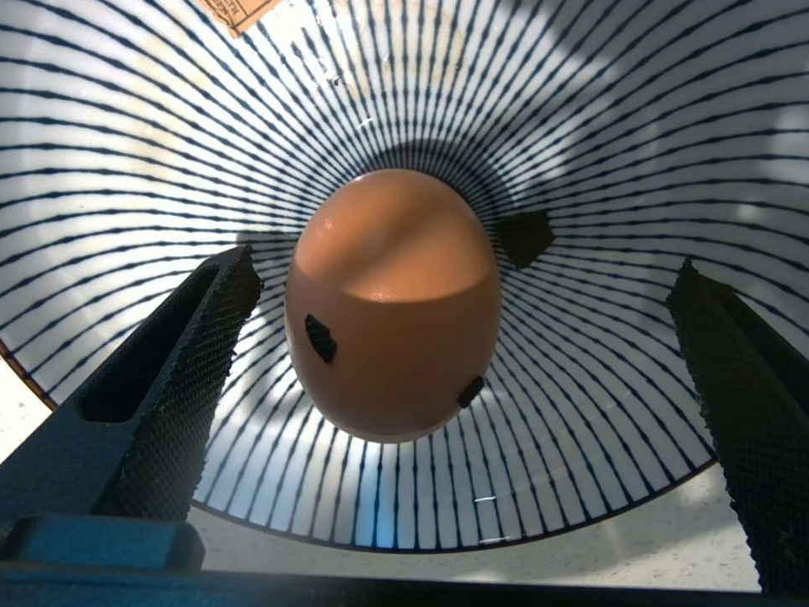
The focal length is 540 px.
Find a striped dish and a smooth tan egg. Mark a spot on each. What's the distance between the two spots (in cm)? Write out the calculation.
Striped dish: at (39, 127), depth ≈ 10.8 cm
Smooth tan egg: at (393, 306), depth ≈ 9.5 cm
Offset across the image ≈ 8.0 cm
Depth offset = 10.8 − 9.5 = 1.3 cm
Total distance = √(offset across the image² + depth offset²) = √(8.0² + 1.3²) = 8.1 cm
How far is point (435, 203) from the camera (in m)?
0.10
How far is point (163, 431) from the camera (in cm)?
8.0
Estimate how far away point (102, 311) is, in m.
0.13
